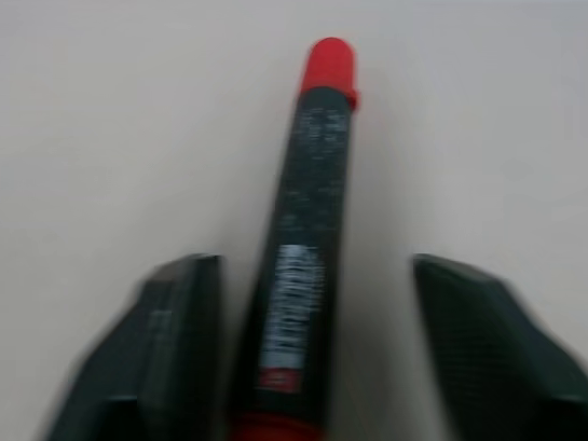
Can you tell how far the spot at [397, 373] is from the camera in m? Answer: 0.090 meters
Can you tell how far the spot at [303, 306] is from the camera in m? Answer: 0.081 meters
Can you tell how far the spot at [327, 167] is from the camera in m? Answer: 0.104 meters
Can you tell how far the spot at [282, 287] is from the camera in m? Answer: 0.083 meters
Can you tell how far the spot at [350, 403] is from the camera in m? Answer: 0.087 meters
Can you tell how far the spot at [344, 70] is from the camera in m? Answer: 0.128 meters
Can you estimate how far the spot at [350, 403] is from the spot at [344, 70] in m? Answer: 0.092 meters
Tell me the distance from the viewpoint to the spot at [159, 301]. Use m. Answer: 0.068 meters
